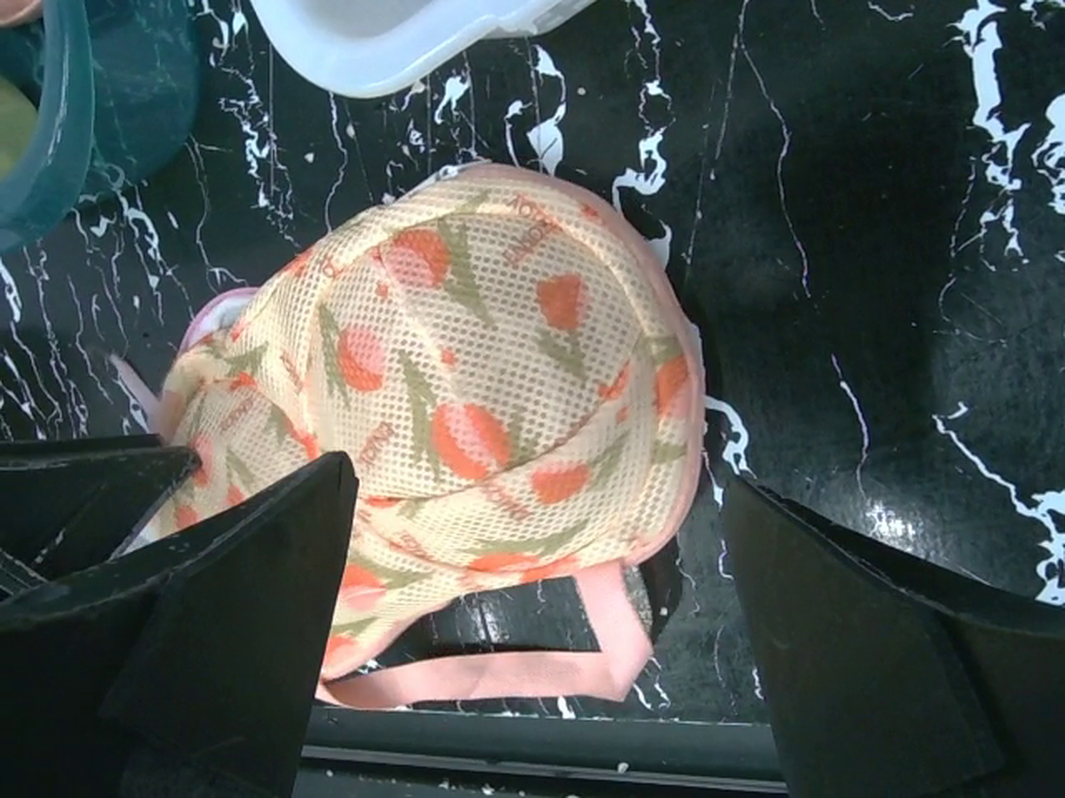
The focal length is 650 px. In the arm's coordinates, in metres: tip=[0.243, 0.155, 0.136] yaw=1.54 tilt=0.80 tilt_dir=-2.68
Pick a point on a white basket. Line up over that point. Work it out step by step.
White basket: at (356, 49)
Going straight down, the gripper lands at: (635, 425)
Error right in the image ≈ -0.055 m
Error up in the image ≈ 0.106 m
Image right, in the arm's axes = (cos(yaw), sin(yaw)) = (cos(1.54), sin(1.54)) = (0.031, 1.000)
Image up, in the arm's axes = (-sin(yaw), cos(yaw)) = (-1.000, 0.031)
Move = error right · image right + error up · image up = -0.055 · (0.031, 1.000) + 0.106 · (-1.000, 0.031) = (-0.108, -0.052) m
Target = tip + move = (0.243, 0.155) + (-0.108, -0.052) = (0.135, 0.103) m
Distance to move = √((-0.108)² + (-0.052)²) = 0.120 m
Lined up already (within 0.02 m)? 0.120 ≥ 0.02, so no
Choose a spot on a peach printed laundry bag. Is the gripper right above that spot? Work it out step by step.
Peach printed laundry bag: at (483, 339)
Going straight down, the gripper lands at: (635, 425)
Error right in the image ≈ -0.046 m
Error up in the image ≈ 0.029 m
Image right, in the arm's axes = (cos(yaw), sin(yaw)) = (cos(1.54), sin(1.54)) = (0.031, 1.000)
Image up, in the arm's axes = (-sin(yaw), cos(yaw)) = (-1.000, 0.031)
Move = error right · image right + error up · image up = -0.046 · (0.031, 1.000) + 0.029 · (-1.000, 0.031) = (-0.030, -0.045) m
Target = tip + move = (0.243, 0.155) + (-0.030, -0.045) = (0.213, 0.110) m
Distance to move = √((-0.030)² + (-0.045)²) = 0.054 m
Lined up (within 0.02 m)? 0.054 ≥ 0.02, so no
